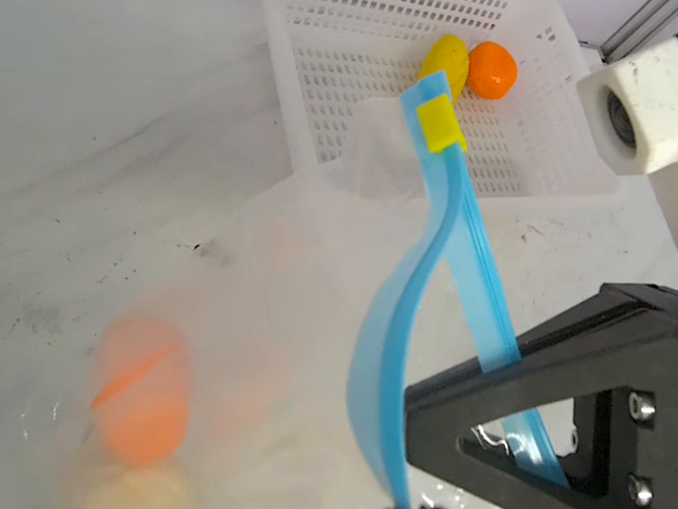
What depth does the camera see the surface at (462, 70) at in cm?
Answer: 61.4 centimetres
From this vantage point, how far off is the surface at (533, 374) in cm?
Answer: 16.4 centimetres
Camera distance of the surface at (85, 0) in cm?
Answer: 53.3 centimetres
